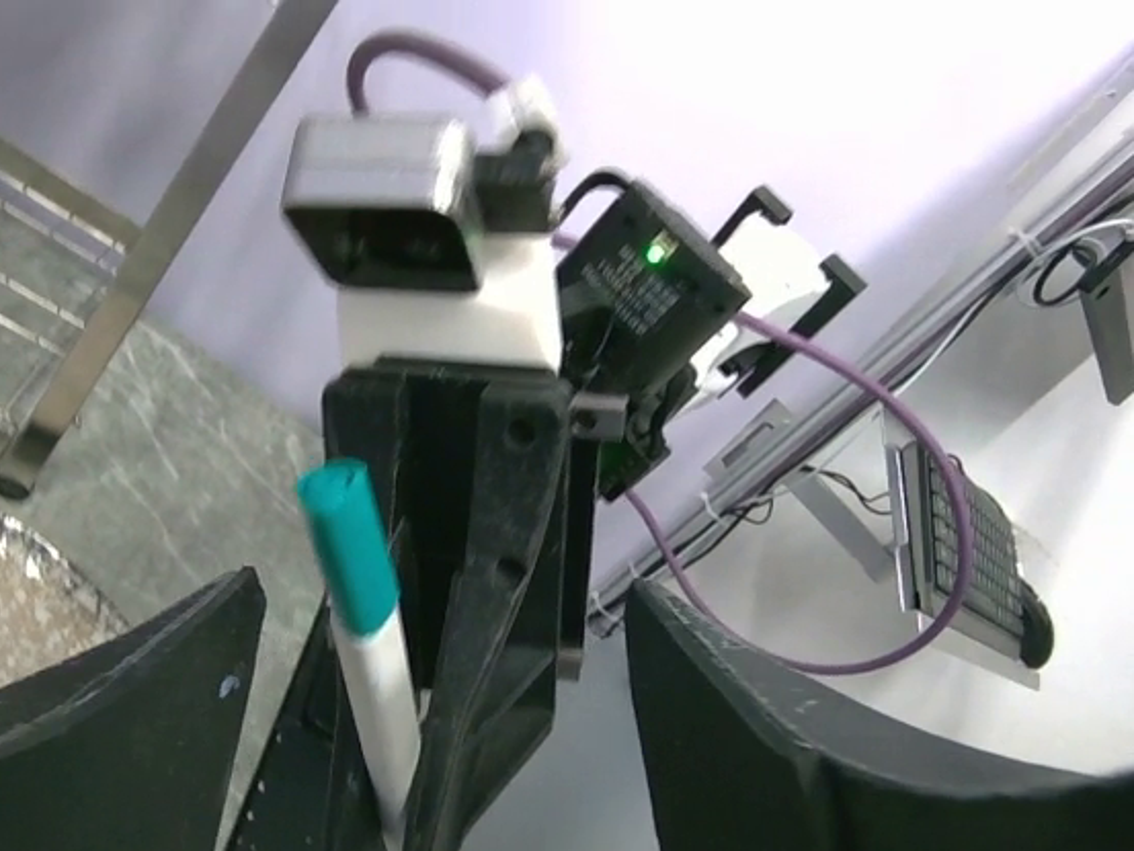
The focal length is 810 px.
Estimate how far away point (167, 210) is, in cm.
40.3
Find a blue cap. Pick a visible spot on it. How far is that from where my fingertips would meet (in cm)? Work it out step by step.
Where the fingertips would meet: pixel (443, 593), depth ≈ 14.9 cm
Blue cap: pixel (343, 517), depth ≈ 12.3 cm
Ahead = object depth - fingertip depth = 12.3 - 14.9 = -2.6 cm
Right of the fingertips ≈ -1.4 cm
Down from the fingertips ≈ -1.5 cm
Total distance = sqrt(ahead^2 + right^2 + down^2) = sqrt((-2.6)^2 + (-1.4)^2 + (-1.5)^2) = 3.3 cm
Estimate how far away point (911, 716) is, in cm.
107.3
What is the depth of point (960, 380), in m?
0.85
